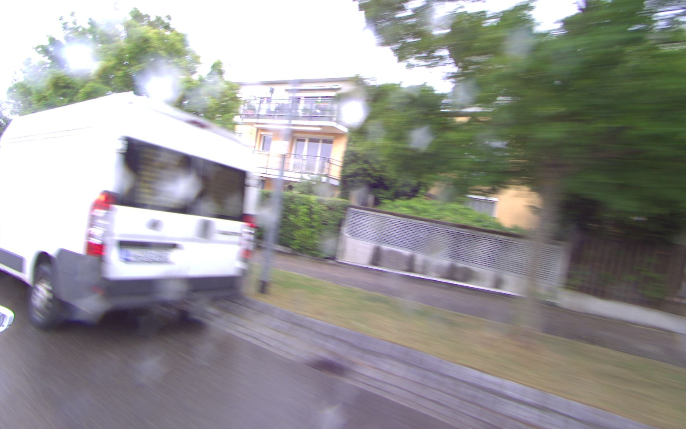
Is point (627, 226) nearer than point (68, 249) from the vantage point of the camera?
No

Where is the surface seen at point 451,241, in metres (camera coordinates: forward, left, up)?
(9.64, -2.92, -0.44)

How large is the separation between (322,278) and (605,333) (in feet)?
19.1

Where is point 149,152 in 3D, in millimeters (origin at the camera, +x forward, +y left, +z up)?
(3592, 1990, 698)

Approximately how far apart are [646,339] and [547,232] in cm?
409

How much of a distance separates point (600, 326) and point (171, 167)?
26.1ft

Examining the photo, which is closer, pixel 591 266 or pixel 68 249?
pixel 68 249

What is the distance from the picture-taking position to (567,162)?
3.87 meters

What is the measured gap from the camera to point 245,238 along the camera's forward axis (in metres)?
4.82

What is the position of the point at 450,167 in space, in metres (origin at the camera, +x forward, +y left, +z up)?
(5.12, -1.53, 0.78)

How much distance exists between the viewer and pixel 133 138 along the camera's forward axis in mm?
3558

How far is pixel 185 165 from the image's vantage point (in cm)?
407

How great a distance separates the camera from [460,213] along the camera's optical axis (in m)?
11.0

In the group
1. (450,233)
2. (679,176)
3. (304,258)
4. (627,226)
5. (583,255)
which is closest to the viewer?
(679,176)

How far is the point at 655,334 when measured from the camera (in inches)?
268

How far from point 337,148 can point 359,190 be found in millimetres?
7790

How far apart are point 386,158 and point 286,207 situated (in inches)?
308

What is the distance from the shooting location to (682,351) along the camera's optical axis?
5768 mm

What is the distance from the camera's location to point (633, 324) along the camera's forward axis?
24.5ft

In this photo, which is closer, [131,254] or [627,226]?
[131,254]

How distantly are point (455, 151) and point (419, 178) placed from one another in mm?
1677

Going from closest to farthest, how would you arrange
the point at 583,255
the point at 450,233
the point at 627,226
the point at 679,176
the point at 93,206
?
the point at 93,206 < the point at 679,176 < the point at 627,226 < the point at 583,255 < the point at 450,233

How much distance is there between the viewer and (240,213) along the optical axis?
4.69 metres
